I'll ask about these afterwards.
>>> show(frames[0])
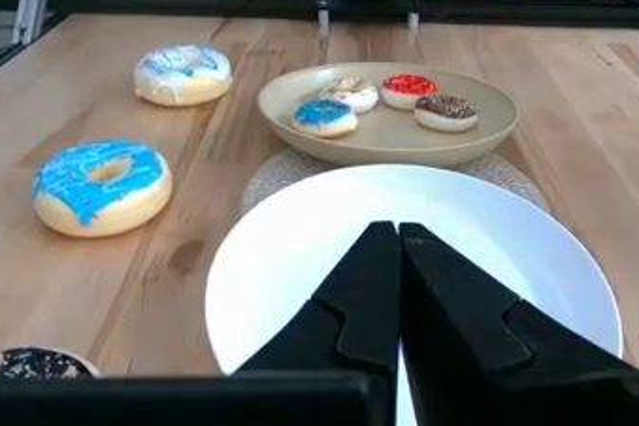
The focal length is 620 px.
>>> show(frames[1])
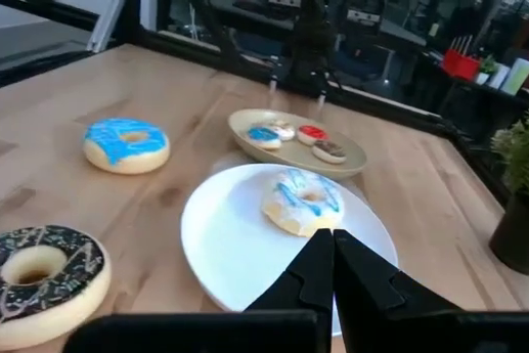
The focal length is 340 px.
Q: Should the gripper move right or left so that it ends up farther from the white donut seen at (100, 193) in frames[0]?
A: Right.
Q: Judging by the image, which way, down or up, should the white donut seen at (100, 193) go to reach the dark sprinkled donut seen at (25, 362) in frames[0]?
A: Down.
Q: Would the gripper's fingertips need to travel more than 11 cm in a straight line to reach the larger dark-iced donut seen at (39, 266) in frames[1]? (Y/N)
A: Y.
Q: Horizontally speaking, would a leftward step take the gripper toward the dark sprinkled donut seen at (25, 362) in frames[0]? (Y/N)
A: Y.
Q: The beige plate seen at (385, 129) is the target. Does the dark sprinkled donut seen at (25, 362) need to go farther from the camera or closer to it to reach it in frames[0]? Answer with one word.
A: Farther.
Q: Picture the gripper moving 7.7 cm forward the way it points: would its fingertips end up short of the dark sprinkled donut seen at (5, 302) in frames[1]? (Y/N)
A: N.
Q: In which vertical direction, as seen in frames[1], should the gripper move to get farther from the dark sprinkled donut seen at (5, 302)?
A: Up.
